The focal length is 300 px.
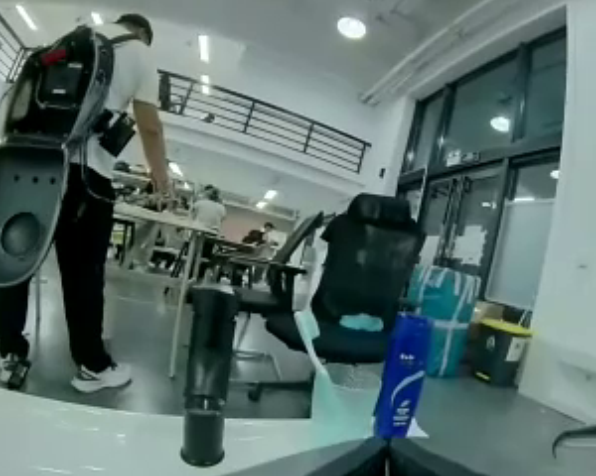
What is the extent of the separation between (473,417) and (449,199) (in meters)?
3.193

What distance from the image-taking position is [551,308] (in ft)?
6.000

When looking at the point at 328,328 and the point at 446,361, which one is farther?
the point at 446,361

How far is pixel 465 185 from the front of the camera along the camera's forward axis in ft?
12.019

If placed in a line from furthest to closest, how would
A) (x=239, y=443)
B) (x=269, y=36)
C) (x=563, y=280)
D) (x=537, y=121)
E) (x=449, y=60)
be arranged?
(x=269, y=36) > (x=449, y=60) > (x=537, y=121) > (x=563, y=280) > (x=239, y=443)

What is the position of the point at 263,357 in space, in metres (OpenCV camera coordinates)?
(-0.245, 0.752, 1.845)

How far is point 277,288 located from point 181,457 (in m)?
1.212

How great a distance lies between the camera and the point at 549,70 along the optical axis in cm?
277.0

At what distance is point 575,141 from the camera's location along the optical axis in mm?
1950

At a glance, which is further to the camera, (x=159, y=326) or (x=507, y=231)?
(x=507, y=231)

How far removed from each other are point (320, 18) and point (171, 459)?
19.921ft

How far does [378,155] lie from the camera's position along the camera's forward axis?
561.0 centimetres

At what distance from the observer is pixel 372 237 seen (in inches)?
58.33

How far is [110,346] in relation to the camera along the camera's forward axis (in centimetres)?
162.6

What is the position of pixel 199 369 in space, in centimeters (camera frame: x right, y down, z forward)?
(-7.5, 9.3, 20.9)

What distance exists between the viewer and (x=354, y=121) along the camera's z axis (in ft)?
19.674

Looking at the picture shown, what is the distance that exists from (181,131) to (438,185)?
418.0 cm

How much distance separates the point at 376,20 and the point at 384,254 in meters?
4.898

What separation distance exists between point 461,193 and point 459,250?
0.825m

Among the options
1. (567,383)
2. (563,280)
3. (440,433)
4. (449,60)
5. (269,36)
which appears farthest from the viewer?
(269,36)

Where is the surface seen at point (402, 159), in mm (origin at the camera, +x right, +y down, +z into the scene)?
(1815, -1471, 5212)

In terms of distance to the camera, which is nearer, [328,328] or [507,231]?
[328,328]

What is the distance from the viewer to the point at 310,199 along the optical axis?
6.363 metres
